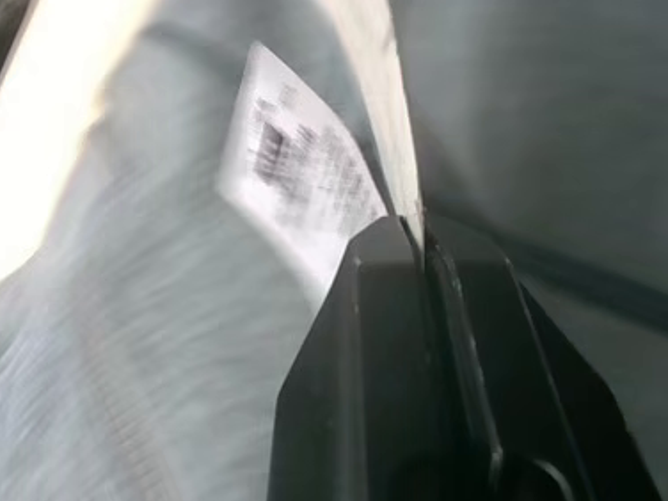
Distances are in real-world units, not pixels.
The Euclidean distance from the point at (361, 295) to the point at (375, 329) measures 0.5 centimetres.
The point at (373, 311) lies at roughly 7.1 centimetres from the camera.
The distance between the lens and the point at (361, 295) is 7.3 centimetres.
From where the picture was taken, the point at (530, 350) is about 6.7 centimetres away.
In camera coordinates, the point at (553, 398) has a depth of 6.4 centimetres.
